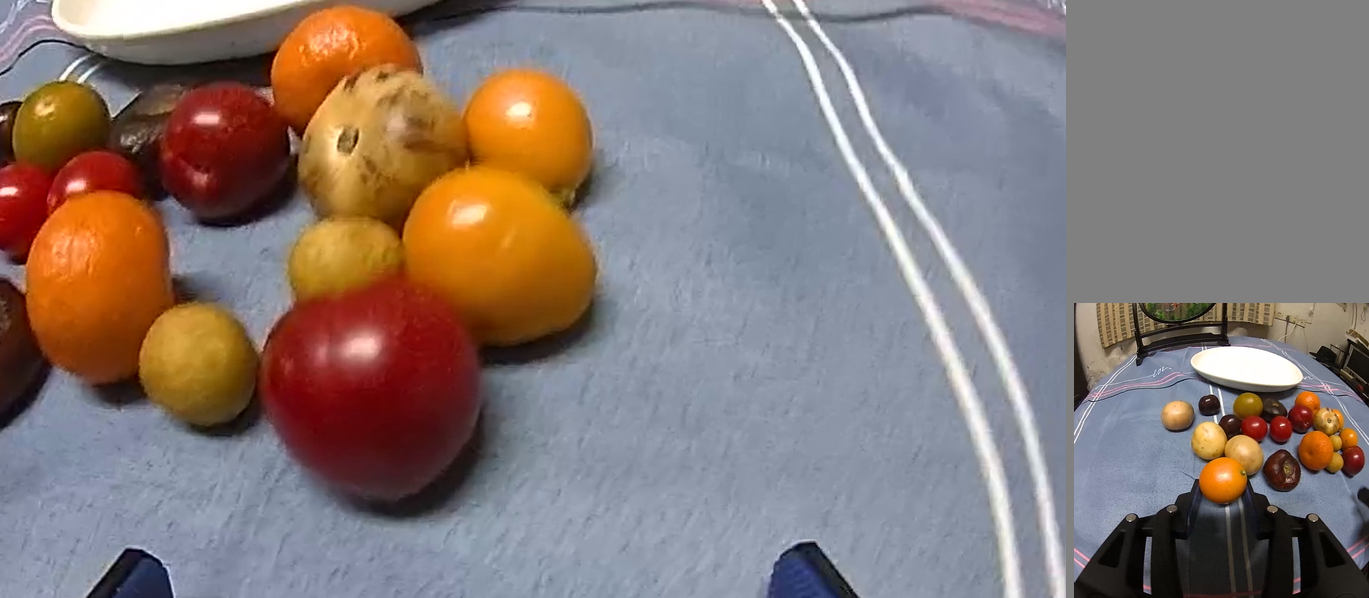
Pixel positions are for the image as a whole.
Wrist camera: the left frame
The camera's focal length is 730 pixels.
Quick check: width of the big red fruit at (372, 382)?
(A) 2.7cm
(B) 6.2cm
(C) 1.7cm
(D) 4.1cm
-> D
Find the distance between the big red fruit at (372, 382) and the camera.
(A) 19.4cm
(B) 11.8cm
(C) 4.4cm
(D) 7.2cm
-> B
